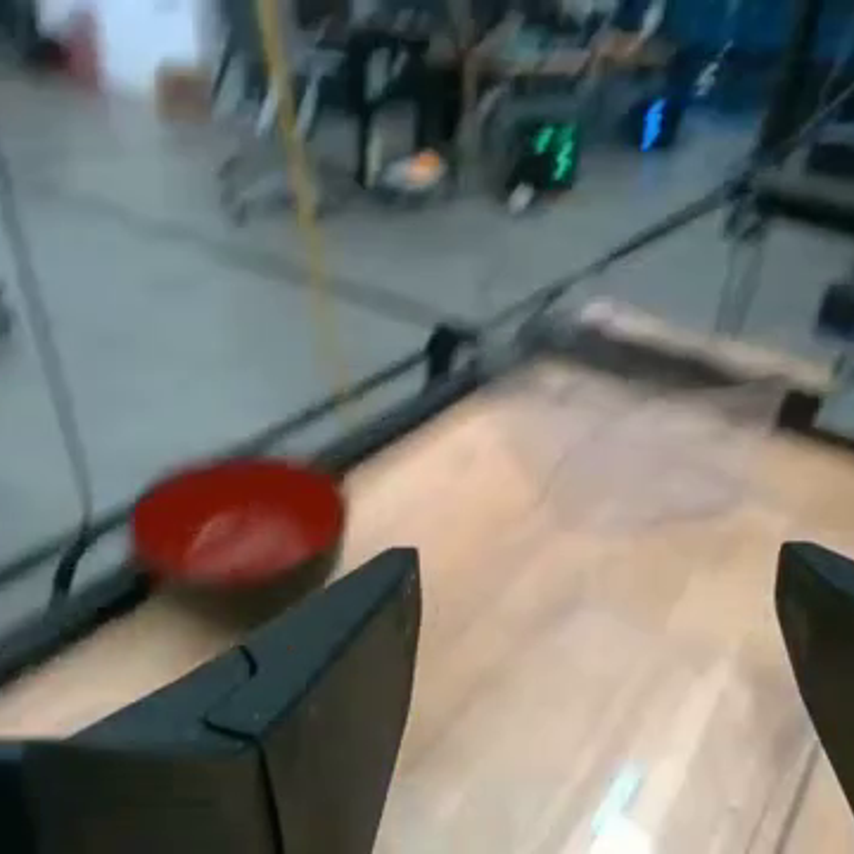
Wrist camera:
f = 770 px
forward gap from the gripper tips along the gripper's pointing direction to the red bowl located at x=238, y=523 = 297 millimeters
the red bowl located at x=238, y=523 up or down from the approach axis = down
